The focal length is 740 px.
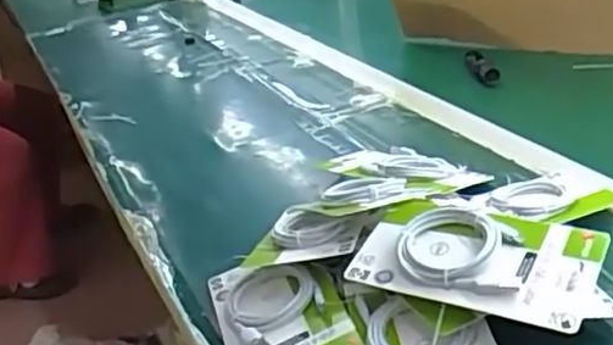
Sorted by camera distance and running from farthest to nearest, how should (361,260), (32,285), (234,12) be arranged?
(32,285) → (234,12) → (361,260)

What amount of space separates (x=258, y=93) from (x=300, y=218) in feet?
1.634

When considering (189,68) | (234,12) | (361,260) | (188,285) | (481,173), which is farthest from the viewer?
(234,12)

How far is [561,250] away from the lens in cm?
54.3

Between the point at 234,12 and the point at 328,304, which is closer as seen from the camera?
the point at 328,304

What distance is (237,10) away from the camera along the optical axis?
1732 millimetres

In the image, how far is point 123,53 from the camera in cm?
161.3

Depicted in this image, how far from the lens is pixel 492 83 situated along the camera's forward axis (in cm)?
104.8

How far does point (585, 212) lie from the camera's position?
2.221 feet

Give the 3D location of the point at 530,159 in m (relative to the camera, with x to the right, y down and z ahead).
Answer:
(0.252, -0.015, 0.824)

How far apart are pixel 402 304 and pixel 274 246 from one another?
0.467 feet

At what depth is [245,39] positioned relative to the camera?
1.413 meters

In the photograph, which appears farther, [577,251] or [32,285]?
[32,285]

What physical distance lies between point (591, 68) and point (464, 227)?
593 mm

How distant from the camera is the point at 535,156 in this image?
831 mm

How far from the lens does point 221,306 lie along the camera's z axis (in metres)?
0.657

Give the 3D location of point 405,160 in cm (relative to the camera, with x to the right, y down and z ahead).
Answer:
(10.9, -1.4, 81.2)

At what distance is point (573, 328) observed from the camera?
0.488m

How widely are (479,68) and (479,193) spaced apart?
1.206 ft

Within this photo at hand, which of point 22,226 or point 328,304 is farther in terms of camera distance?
point 22,226

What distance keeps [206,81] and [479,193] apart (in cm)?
67.1

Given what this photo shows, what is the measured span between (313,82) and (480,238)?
0.621 metres

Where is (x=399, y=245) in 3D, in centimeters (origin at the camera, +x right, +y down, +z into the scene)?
(7.2, 5.7, 57.3)
